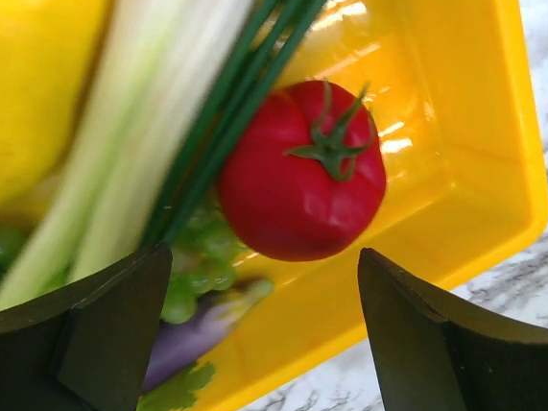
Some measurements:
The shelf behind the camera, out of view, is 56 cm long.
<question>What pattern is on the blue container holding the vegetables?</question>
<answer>The container holding the vegetables is actually yellow, and it looks plain.</answer>
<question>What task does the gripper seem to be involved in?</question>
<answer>Picking up produce</answer>
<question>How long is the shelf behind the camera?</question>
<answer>The shelf behind the camera is 56 cm long.</answer>
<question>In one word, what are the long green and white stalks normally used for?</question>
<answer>Cooking</answer>
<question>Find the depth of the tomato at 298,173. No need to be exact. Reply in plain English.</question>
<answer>The image puts the tomato at 298,173 at a depth of 0.15 metres.</answer>
